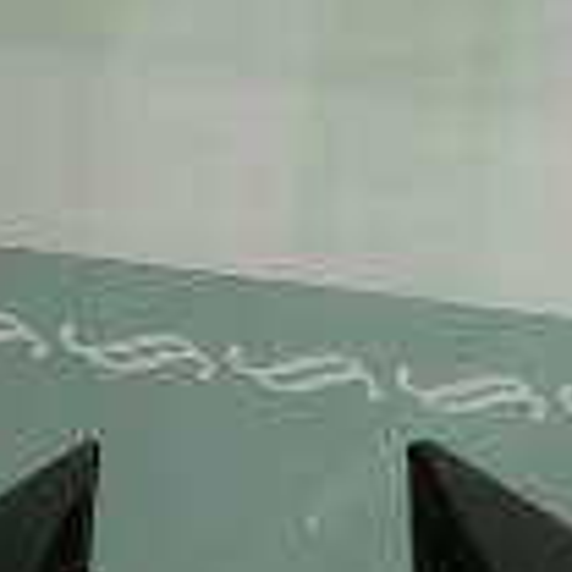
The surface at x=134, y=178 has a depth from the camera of 27 centimetres.
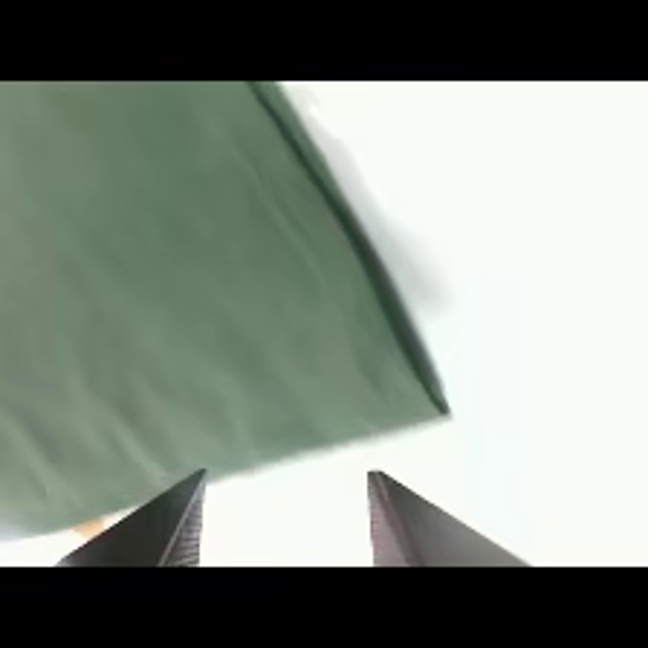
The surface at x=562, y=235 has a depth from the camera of 18 centimetres.
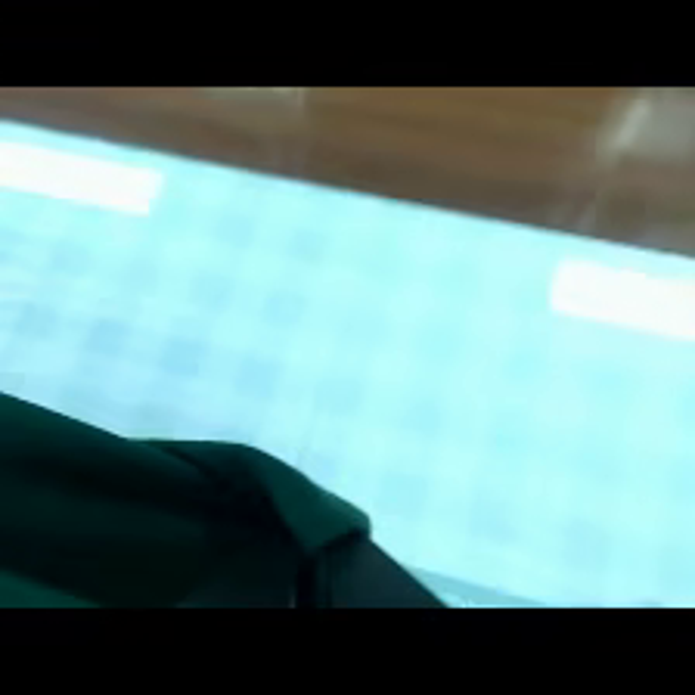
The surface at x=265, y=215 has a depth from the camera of 76 centimetres.
